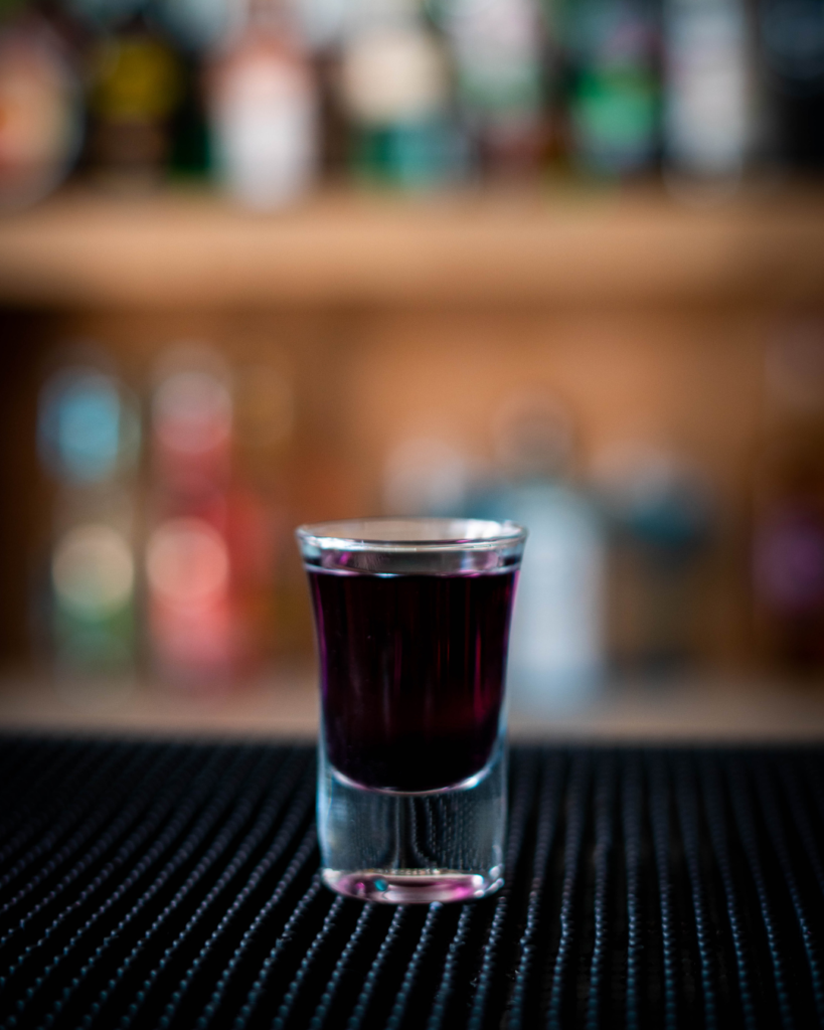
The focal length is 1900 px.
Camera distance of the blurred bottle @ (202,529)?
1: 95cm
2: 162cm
2
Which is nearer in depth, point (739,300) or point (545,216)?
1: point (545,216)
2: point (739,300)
1
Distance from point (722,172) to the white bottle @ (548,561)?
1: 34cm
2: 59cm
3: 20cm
1
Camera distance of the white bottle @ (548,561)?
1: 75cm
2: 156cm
2
